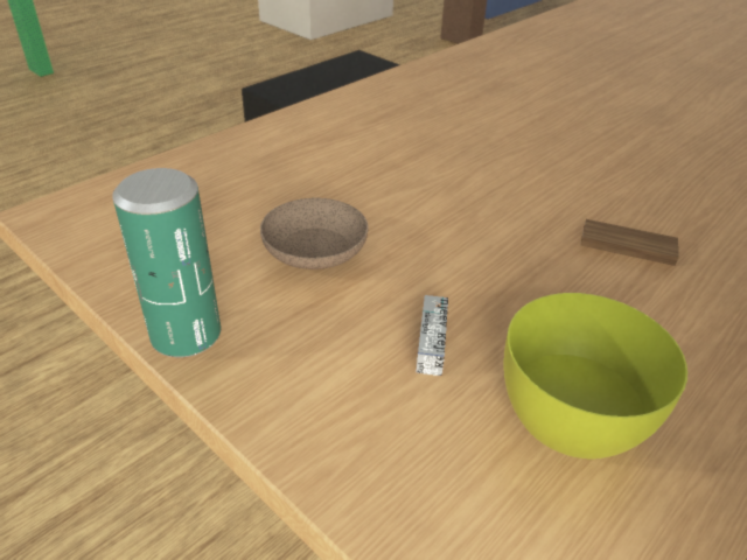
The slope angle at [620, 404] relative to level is 0 degrees.
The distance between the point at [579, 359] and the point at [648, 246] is 0.176 m.
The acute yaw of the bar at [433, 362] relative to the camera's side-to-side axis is 82 degrees.
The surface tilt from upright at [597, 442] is 10 degrees.
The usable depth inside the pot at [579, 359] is 0.051 m.
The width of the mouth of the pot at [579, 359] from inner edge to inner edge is 0.110 m.
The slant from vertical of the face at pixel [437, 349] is 90 degrees.
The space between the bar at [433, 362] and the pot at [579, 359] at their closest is 0.043 m.
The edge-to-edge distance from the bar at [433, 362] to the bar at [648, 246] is 0.171 m.
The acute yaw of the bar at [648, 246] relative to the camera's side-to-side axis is 20 degrees.
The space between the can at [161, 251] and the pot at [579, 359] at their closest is 0.210 m.
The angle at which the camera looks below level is 39 degrees.
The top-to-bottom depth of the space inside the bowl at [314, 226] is 0.023 m.
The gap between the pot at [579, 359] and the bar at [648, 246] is 0.152 m.
